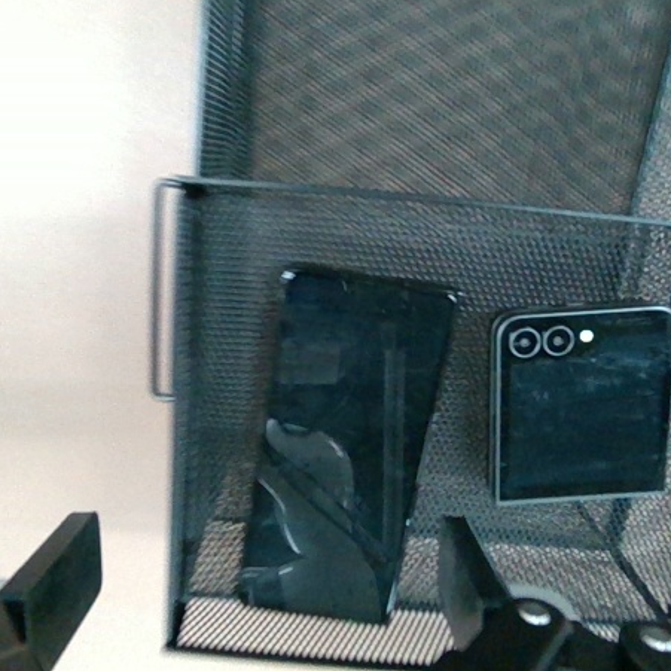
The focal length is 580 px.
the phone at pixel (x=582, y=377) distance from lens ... 227 mm
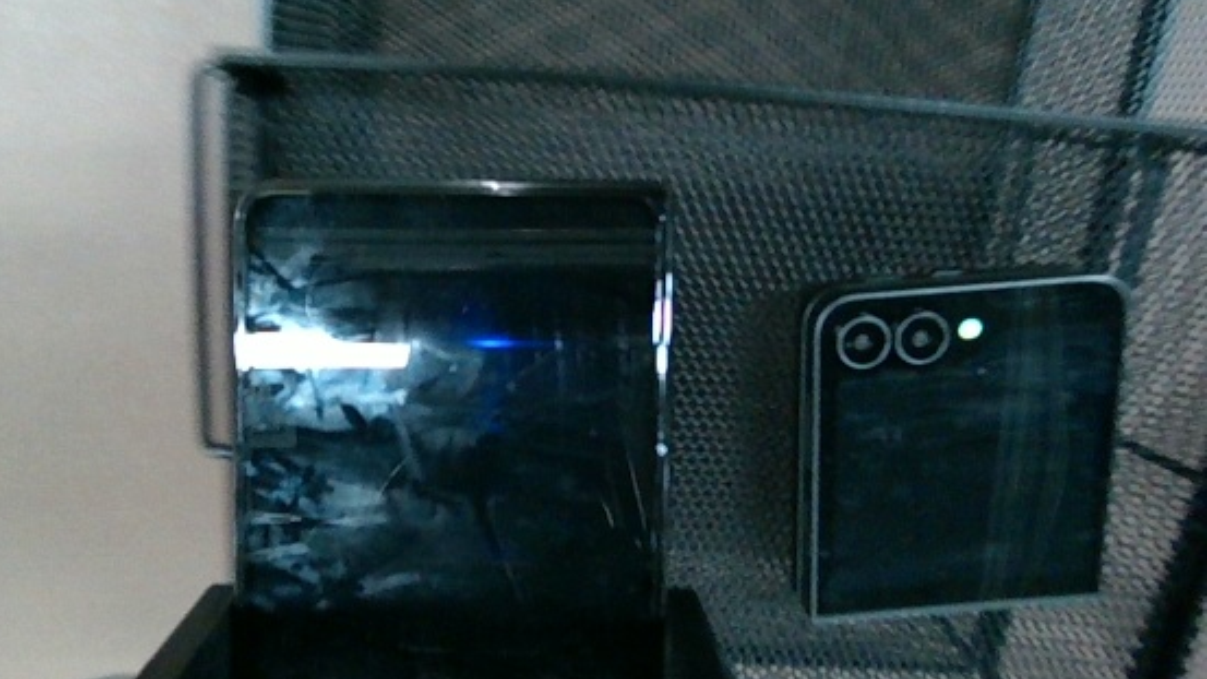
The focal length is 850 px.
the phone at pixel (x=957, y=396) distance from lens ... 190 mm
